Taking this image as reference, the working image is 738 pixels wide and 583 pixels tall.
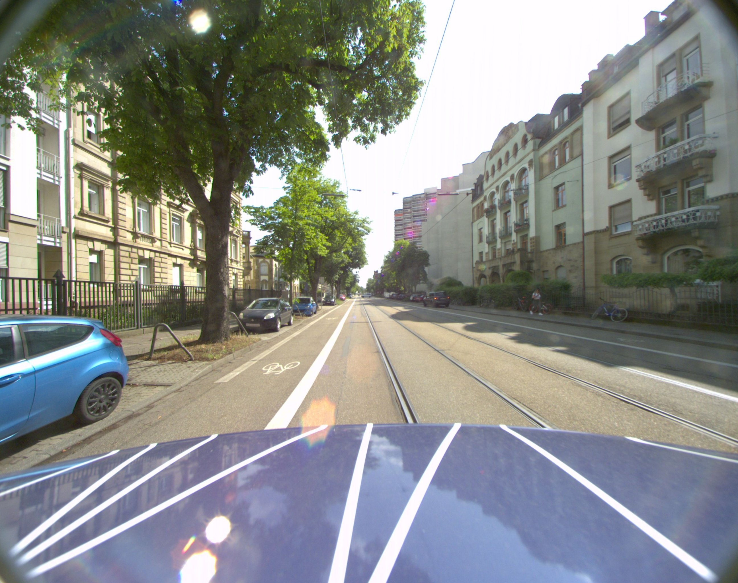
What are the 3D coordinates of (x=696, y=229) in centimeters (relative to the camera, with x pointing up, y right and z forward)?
(318, 1586, 1260)

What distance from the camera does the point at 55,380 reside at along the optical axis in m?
3.01

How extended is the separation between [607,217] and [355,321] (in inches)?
764

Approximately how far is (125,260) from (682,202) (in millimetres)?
31735

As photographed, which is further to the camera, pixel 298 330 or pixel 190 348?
pixel 298 330

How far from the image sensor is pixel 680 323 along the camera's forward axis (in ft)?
31.6

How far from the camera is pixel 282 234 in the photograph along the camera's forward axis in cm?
1583

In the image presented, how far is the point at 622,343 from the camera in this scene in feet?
27.1

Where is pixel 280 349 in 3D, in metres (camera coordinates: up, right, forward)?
(-1.79, -2.91, 8.36)

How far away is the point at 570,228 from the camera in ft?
70.8

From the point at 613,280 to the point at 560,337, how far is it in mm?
7105

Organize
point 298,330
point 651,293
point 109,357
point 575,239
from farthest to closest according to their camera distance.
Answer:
point 575,239, point 651,293, point 298,330, point 109,357

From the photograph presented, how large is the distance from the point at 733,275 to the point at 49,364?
16715 millimetres

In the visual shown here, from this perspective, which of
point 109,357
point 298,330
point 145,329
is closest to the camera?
point 109,357

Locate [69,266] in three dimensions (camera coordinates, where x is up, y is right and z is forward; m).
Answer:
(1.40, -14.89, 12.82)

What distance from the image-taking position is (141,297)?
10.1 meters

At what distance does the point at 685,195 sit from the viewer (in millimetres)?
13872

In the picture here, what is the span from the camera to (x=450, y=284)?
3692 cm

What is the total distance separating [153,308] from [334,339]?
8295 millimetres

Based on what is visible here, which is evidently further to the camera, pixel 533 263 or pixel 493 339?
pixel 533 263

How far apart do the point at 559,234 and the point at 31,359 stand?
2967 centimetres

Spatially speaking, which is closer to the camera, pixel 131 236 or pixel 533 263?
pixel 131 236

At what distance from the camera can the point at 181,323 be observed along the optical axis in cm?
1232
